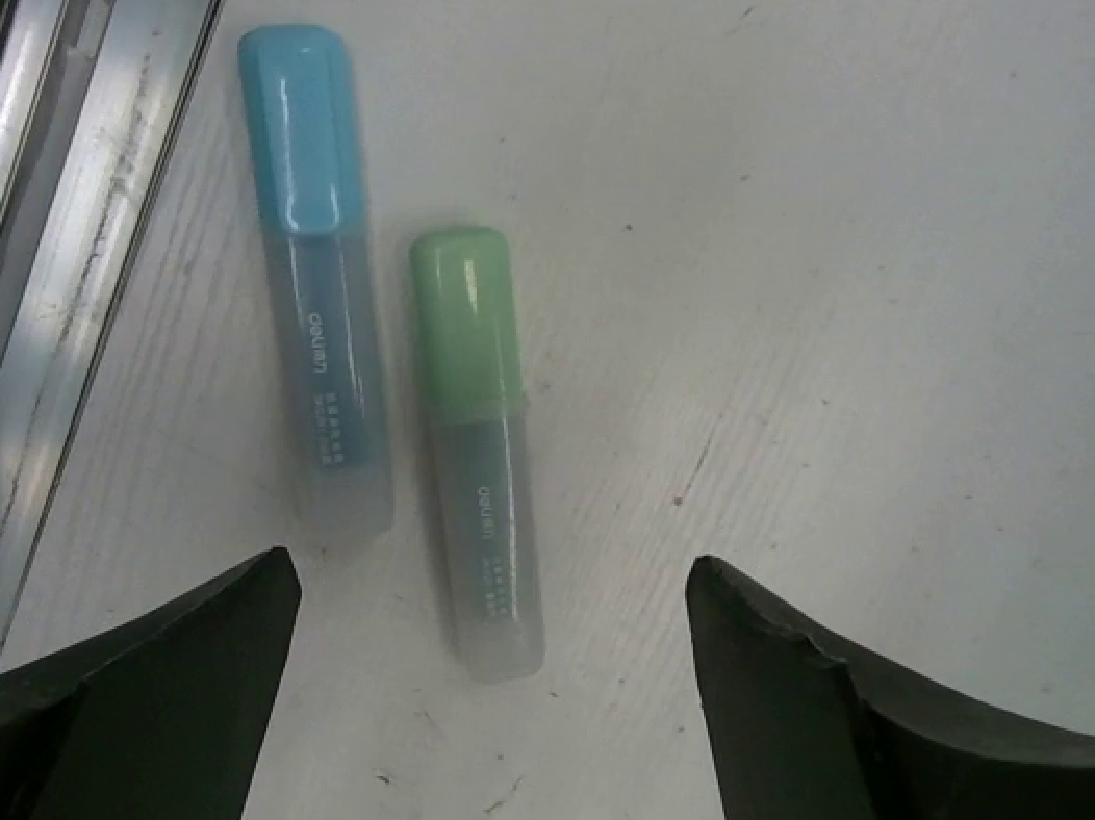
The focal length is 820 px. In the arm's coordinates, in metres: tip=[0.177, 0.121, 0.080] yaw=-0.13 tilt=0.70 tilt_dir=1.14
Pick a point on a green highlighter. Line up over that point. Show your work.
Green highlighter: pixel (475, 448)
Going straight down, the gripper lands at: (440, 493)
Gap right in the image ≈ 0.010 m
Gap up in the image ≈ 0.011 m
Image right, in the arm's axes = (cos(yaw), sin(yaw)) = (cos(-0.13), sin(-0.13)) = (0.992, -0.130)
Image up, in the arm's axes = (-sin(yaw), cos(yaw)) = (0.130, 0.992)
Move = gap right × image right + gap up × image up = 0.010 × (0.992, -0.130) + 0.011 × (0.130, 0.992) = (0.011, 0.010) m
New position = tip + move = (0.177, 0.121) + (0.011, 0.010) = (0.188, 0.131) m
Length of the move = √(0.011² + 0.010²) = 0.015 m
Already lined up (within 0.02 m)? 0.015 < 0.02, so yes
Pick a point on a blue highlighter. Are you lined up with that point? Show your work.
Blue highlighter: pixel (319, 334)
Going straight down, the gripper lands at: (440, 493)
Gap right in the image ≈ -0.027 m
Gap up in the image ≈ 0.040 m
Image right, in the arm's axes = (cos(yaw), sin(yaw)) = (cos(-0.13), sin(-0.13)) = (0.992, -0.130)
Image up, in the arm's axes = (-sin(yaw), cos(yaw)) = (0.130, 0.992)
Move = gap right × image right + gap up × image up = -0.027 × (0.992, -0.130) + 0.040 × (0.130, 0.992) = (-0.022, 0.043) m
New position = tip + move = (0.177, 0.121) + (-0.022, 0.043) = (0.155, 0.164) m
Length of the move = √((-0.022)² + 0.043²) = 0.048 m
Lined up (within 0.02 m)? 0.048 ≥ 0.02, so no
